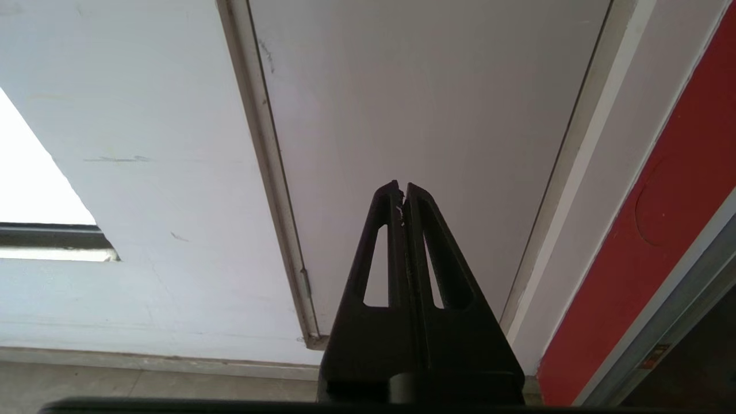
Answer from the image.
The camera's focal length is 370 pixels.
Relative to the camera, the point at column 262, row 392 is deeper than the point at column 146, row 178 by 44 cm.
From the camera's viewpoint, the closer of the point at column 535, row 154 and the point at column 639, row 60 is the point at column 639, row 60.
Relative to the camera, the point at column 632, row 230 sits at a depth of 63 cm.
Along the camera's viewing axis, the point at column 558, row 357 is 90 cm out.
distance from the point at column 558, row 357 to the point at column 632, row 230 is roughly 43 cm
In this image, the depth of the point at column 293, row 311 is roughly 98 cm.
